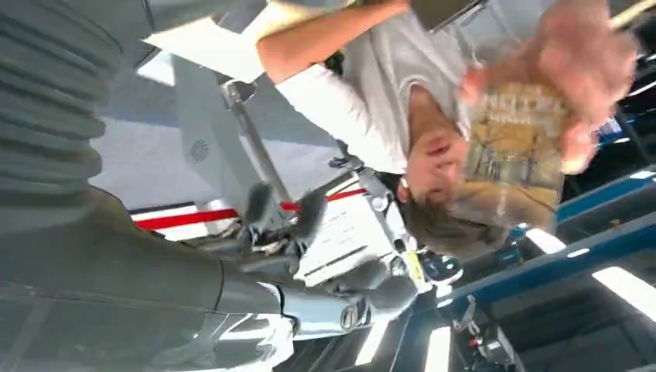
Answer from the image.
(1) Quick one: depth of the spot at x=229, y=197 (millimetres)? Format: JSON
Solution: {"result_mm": 1474}
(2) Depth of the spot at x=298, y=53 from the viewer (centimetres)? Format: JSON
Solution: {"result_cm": 56.2}
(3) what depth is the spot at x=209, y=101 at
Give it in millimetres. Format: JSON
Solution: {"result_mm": 1522}
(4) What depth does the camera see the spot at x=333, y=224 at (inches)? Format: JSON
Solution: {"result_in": 320.1}
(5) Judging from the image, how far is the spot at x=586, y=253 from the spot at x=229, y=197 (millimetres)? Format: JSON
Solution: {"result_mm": 3883}
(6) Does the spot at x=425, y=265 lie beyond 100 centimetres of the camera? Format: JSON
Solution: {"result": true}
